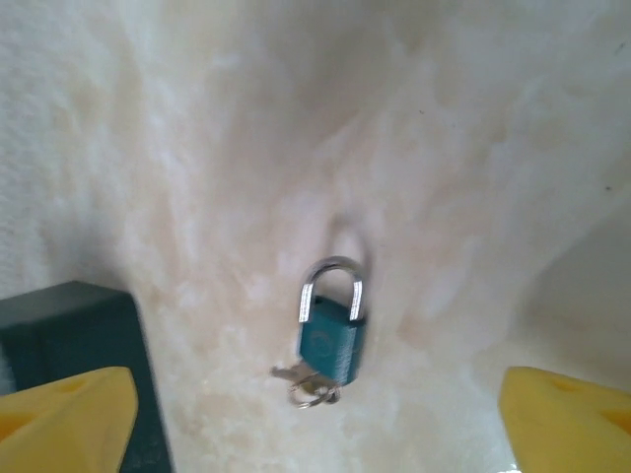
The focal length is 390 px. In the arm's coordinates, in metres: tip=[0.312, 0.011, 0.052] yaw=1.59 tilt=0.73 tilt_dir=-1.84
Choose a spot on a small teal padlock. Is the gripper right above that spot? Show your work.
Small teal padlock: at (331, 327)
Spot straight below the gripper: (407, 321)
Offset right in the picture ≈ -0.023 m
Offset up in the picture ≈ -0.006 m
Picture right, in the arm's axes = (cos(yaw), sin(yaw)) = (cos(1.59), sin(1.59)) = (-0.019, 1.000)
Picture up, in the arm's axes = (-sin(yaw), cos(yaw)) = (-1.000, -0.019)
Move = offset right * picture right + offset up * picture up = -0.023 * (-0.019, 1.000) + (-0.006) * (-1.000, -0.019) = (0.006, -0.023) m
Target = tip + move = (0.312, 0.011) + (0.006, -0.023) = (0.318, -0.012) m
Distance to move = sqrt(0.006^2 + (-0.023)^2) = 0.024 m
Lined up (within 0.02 m)? 0.024 >= 0.02, so no
